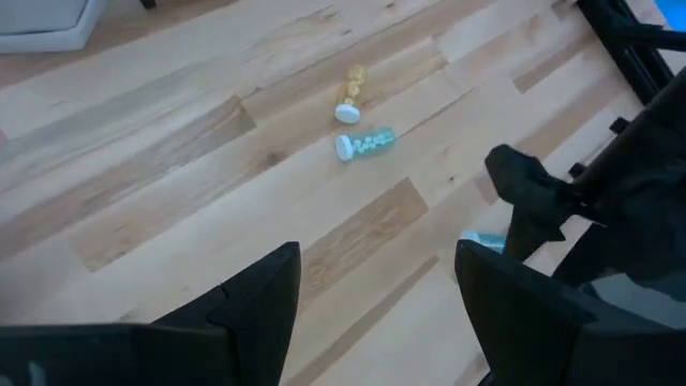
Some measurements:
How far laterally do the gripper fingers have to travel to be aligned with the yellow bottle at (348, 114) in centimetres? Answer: 0.9 centimeters left.
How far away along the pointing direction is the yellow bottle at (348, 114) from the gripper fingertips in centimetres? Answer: 28.4 centimeters.
